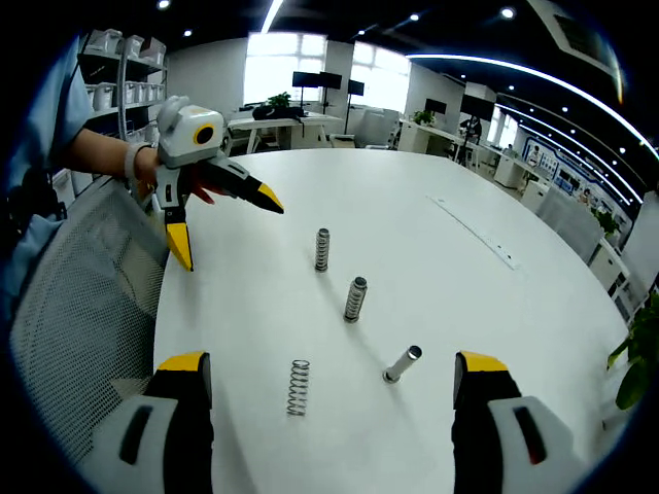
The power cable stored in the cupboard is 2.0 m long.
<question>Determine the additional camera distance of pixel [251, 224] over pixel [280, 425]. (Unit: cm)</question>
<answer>21.5cm behind.</answer>
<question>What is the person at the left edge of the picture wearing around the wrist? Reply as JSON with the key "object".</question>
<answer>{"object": "wristband"}</answer>
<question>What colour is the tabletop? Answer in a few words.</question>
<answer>It is white.</answer>
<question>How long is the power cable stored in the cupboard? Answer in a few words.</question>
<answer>2.0 m</answer>
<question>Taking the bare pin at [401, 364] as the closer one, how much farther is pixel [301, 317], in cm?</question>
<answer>Pixel [301, 317] is 7.2cm farther back.</answer>
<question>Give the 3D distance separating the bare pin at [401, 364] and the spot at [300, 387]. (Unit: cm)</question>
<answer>It comes to 9.1cm.</answer>
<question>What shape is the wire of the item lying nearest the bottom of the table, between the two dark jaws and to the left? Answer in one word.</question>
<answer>Helical</answer>
